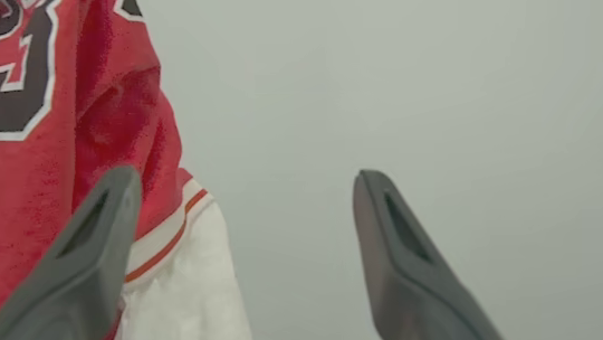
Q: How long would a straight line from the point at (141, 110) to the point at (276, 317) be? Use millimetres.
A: 727 millimetres
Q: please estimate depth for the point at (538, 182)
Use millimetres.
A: 671 millimetres.
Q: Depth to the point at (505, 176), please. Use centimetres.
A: Estimated at 68.3 centimetres.
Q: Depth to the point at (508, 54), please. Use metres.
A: Its depth is about 0.641 metres.
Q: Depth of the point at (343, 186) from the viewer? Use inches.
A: It's 30.2 inches away.
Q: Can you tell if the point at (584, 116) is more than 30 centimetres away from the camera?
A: Yes.
